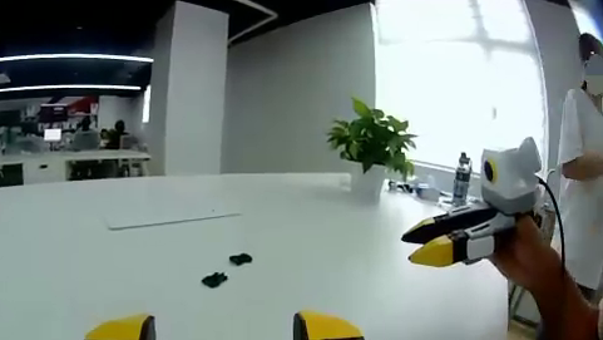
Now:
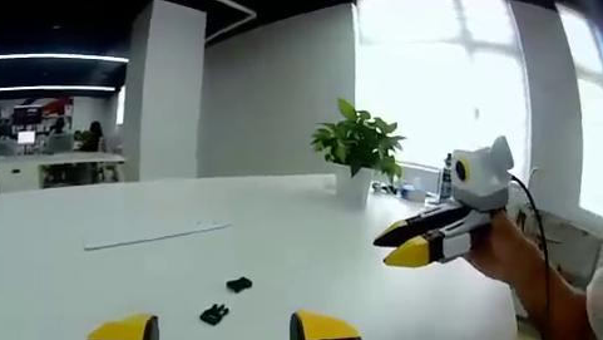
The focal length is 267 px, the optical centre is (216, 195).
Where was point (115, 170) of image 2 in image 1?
[141, 166]
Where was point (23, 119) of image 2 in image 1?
[49, 117]
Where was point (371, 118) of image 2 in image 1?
[384, 117]
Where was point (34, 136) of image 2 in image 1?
[60, 133]
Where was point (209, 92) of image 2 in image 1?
[233, 91]
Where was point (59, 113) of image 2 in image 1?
[85, 112]
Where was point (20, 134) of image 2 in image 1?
[46, 132]
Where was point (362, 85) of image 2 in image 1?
[383, 86]
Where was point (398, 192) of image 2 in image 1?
[413, 191]
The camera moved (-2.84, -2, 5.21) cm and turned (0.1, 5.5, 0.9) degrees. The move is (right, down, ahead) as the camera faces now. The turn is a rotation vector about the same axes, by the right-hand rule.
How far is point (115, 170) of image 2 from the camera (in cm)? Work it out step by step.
Match in image 1: (141, 166)
Lens distortion: small
With the camera's turn undone = (141, 166) rotated by (-0.1, -5.5, -0.9) degrees = (112, 167)
Disparity in x = 112 - 115 = -3 px, too small to triangulate
Depth by eye ≈ 315.3 cm
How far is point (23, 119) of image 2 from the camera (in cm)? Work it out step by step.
Match in image 1: (49, 117)
Lens distortion: too large to triangulate
Depth by eye ≈ 375.9 cm
